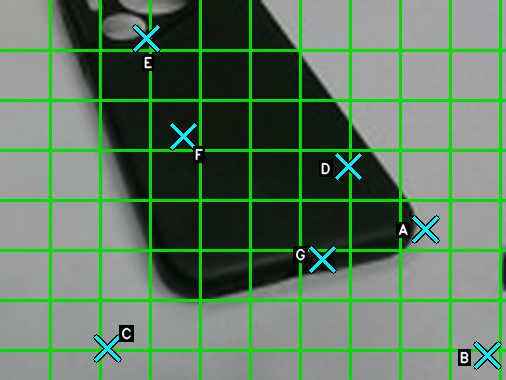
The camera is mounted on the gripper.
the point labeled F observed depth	23 cm
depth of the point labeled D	23 cm
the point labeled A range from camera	23 cm
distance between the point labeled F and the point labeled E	5 cm
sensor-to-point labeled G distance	21 cm
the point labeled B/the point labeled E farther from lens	the point labeled E
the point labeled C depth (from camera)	19 cm
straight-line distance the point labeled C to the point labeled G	6 cm
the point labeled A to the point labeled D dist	3 cm
